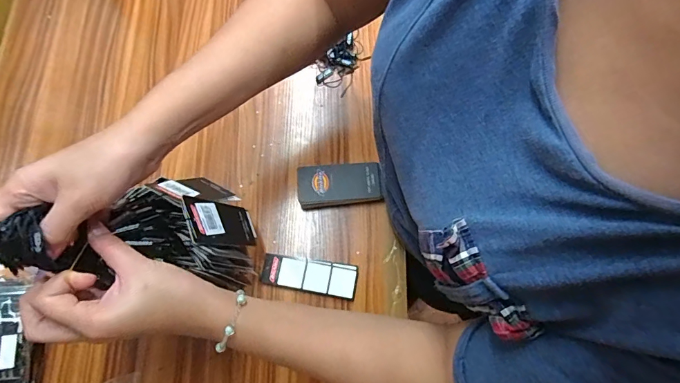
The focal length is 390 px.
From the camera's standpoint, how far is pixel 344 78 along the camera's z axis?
0.591 meters

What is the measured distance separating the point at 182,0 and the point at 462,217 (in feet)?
1.956

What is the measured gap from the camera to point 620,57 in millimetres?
164

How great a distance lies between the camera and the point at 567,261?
19.1 centimetres

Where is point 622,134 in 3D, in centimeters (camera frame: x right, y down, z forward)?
(12.1, -2.4, 16.9)

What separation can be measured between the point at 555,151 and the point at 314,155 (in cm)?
40.7

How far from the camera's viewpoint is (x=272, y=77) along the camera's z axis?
1.174ft

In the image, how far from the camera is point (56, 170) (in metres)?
0.265

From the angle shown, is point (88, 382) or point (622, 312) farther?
point (88, 382)

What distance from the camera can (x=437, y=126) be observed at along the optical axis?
0.264 metres

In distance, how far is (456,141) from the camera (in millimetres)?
254

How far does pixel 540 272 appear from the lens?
0.202m

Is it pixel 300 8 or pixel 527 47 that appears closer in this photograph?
pixel 527 47

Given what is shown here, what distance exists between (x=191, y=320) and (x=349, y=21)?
0.289m

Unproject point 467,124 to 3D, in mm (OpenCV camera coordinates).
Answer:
(79, -42, 245)

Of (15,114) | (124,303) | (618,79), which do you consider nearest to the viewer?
(618,79)

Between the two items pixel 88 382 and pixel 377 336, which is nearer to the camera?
pixel 377 336

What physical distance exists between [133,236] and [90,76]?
382 mm

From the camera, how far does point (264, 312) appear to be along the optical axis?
32.0cm

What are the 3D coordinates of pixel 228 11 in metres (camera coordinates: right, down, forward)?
(-0.178, -0.288, 0.623)

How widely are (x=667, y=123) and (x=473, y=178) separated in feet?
0.337

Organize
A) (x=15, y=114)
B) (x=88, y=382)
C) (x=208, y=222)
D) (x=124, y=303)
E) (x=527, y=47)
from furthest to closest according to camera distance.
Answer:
(x=15, y=114) → (x=88, y=382) → (x=208, y=222) → (x=124, y=303) → (x=527, y=47)

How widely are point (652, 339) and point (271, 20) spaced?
12.87 inches
